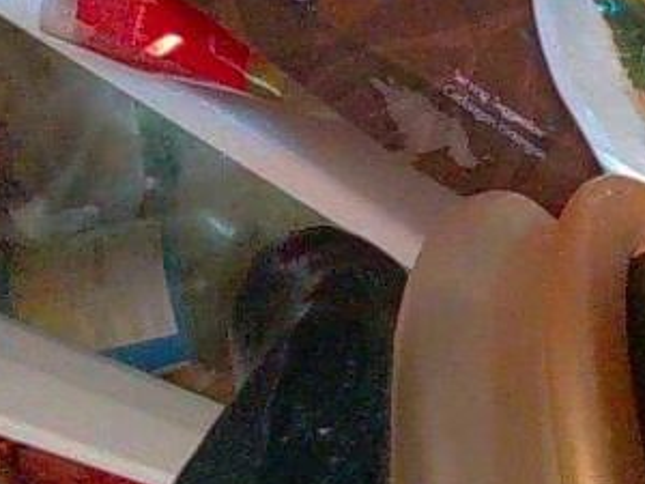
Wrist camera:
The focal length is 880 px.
Question: what is distance of point (560,39) to the camera
I need it in inches.
Answer: 6.5 in

Question: what is distance of point (568,110) to the camera
I need it in inches.
Answer: 6.5 in

Question: what is distance of point (89,54) to the camera
I need it in inches.
Answer: 6.1 in

Question: what is distance of point (368,205) to the camera
I need it in inches.
Answer: 7.1 in

